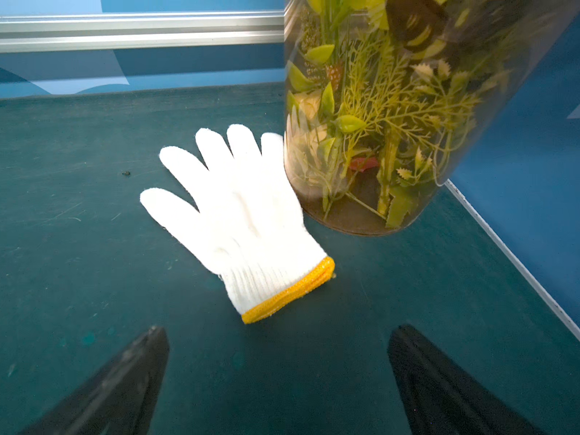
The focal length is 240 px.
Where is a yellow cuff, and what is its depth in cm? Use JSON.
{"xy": [318, 277], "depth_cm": 18.1}
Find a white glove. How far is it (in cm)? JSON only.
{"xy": [245, 234], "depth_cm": 21.0}
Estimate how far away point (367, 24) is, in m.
0.12
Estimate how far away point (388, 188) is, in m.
0.18
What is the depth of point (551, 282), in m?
0.24
